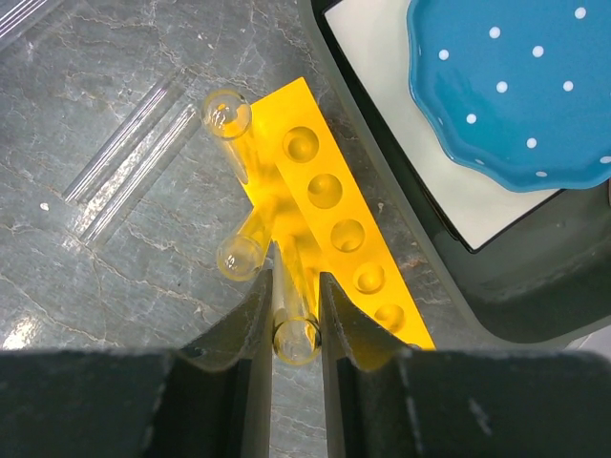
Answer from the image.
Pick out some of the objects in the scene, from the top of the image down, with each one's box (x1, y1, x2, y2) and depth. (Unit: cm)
- blue polka dot plate: [408, 0, 611, 192], 26.1 cm
- dark gray plastic tray: [297, 0, 611, 347], 33.5 cm
- white square board: [326, 0, 557, 249], 26.5 cm
- yellow test tube rack: [230, 78, 434, 349], 23.1 cm

